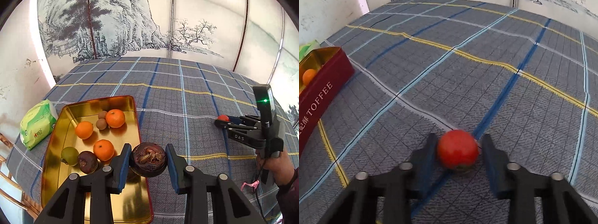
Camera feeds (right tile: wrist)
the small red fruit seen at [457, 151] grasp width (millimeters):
31
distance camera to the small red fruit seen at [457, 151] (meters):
0.10
